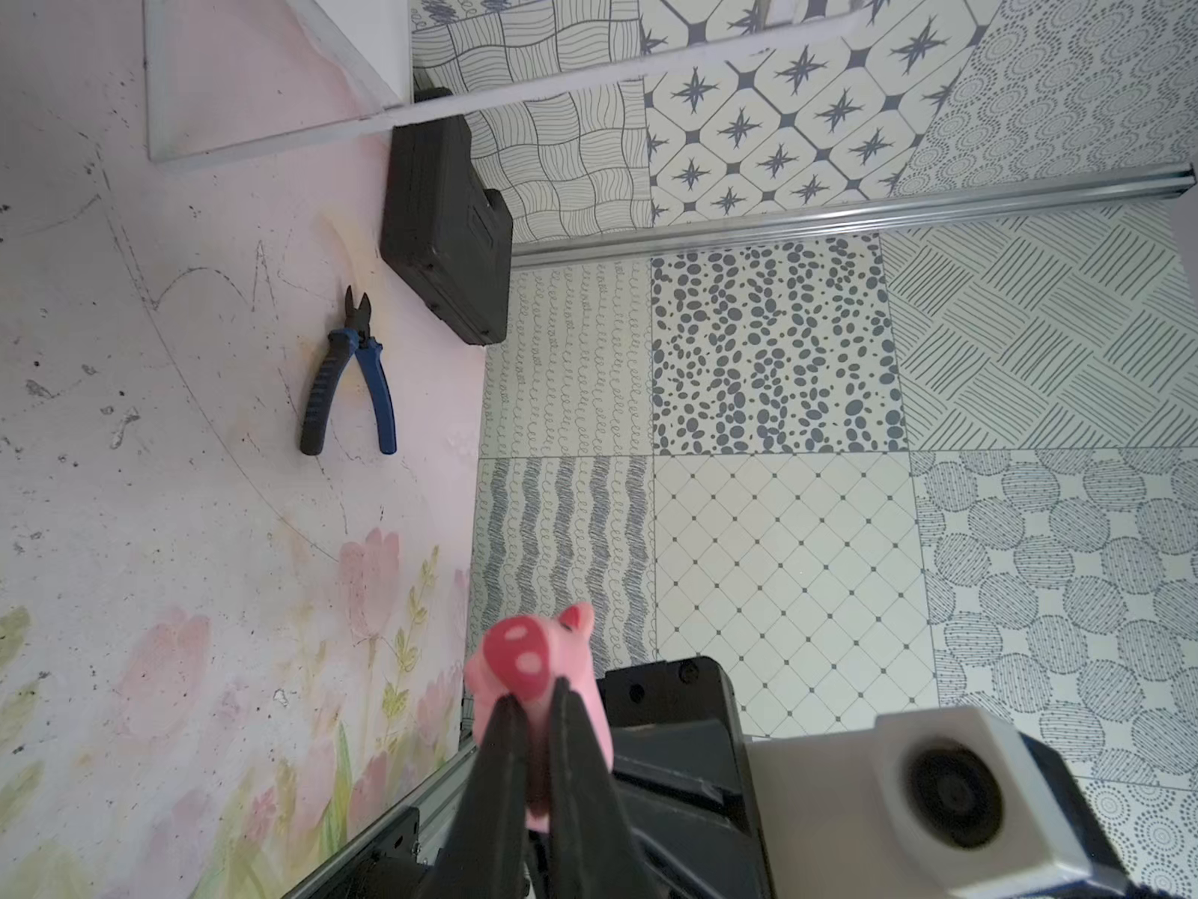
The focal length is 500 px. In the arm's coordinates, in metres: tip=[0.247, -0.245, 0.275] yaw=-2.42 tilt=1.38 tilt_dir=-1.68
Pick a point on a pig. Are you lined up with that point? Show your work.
Pig: pixel (535, 650)
Spot straight below the gripper: left of the picture
Offset right in the picture ≈ -0.005 m (measured in the arm's xy plane; from this camera angle, the point appears right of the landing spot)
Offset up in the picture ≈ 0.012 m
Picture right, in the arm's axes = (cos(yaw), sin(yaw)) = (cos(-2.42), sin(-2.42)) = (-0.751, -0.661)
Picture up, in the arm's axes = (-sin(yaw), cos(yaw)) = (0.661, -0.751)
Move = offset right · picture right + offset up · picture up = -0.005 · (-0.751, -0.661) + 0.012 · (0.661, -0.751) = (0.012, -0.006) m
New position = tip + move = (0.247, -0.245) + (0.012, -0.006) = (0.259, -0.251) m
Length of the move = √(0.012² + (-0.006)²) = 0.013 m
Lined up (within 0.02 m)? 0.013 < 0.02, so yes
